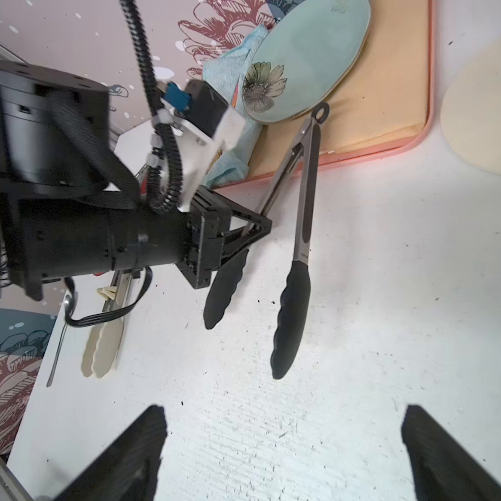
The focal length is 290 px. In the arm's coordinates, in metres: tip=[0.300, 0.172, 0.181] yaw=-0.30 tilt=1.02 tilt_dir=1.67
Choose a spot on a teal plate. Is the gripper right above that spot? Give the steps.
Teal plate: pixel (307, 54)
Spot straight below the gripper: (399, 408)
Error right in the picture ~ -0.051 m
Error up in the picture ~ 0.409 m
Picture right, in the arm's axes = (cos(yaw), sin(yaw)) = (cos(-0.30), sin(-0.30)) = (0.955, -0.296)
Picture up, in the arm's axes = (-sin(yaw), cos(yaw)) = (0.296, 0.955)
Move = error right * picture right + error up * picture up = -0.051 * (0.955, -0.296) + 0.409 * (0.296, 0.955) = (0.072, 0.406) m
Goal = tip + move = (0.300, 0.172) + (0.072, 0.406) = (0.372, 0.578) m
Distance to move = sqrt(0.072**2 + 0.406**2) = 0.412 m
Lined up (within 0.02 m)? 0.412 >= 0.02, so no
